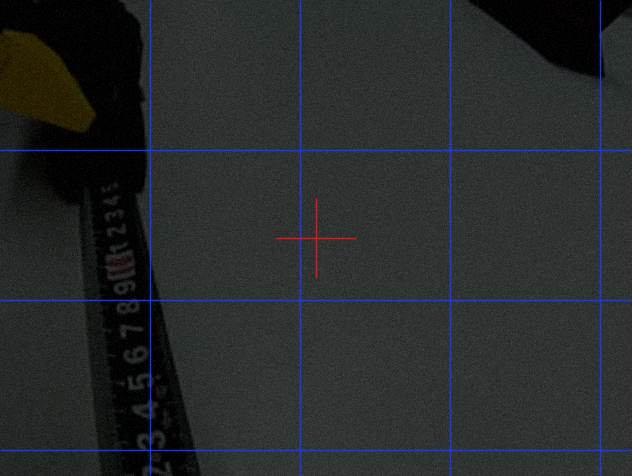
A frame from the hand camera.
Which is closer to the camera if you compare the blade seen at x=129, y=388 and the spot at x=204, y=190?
The blade seen at x=129, y=388
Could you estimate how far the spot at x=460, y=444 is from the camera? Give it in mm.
About 147 mm
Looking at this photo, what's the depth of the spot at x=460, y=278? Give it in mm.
About 196 mm
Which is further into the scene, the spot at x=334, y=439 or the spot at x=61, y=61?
The spot at x=61, y=61
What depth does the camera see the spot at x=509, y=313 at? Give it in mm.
About 187 mm
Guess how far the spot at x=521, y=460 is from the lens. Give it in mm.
About 145 mm
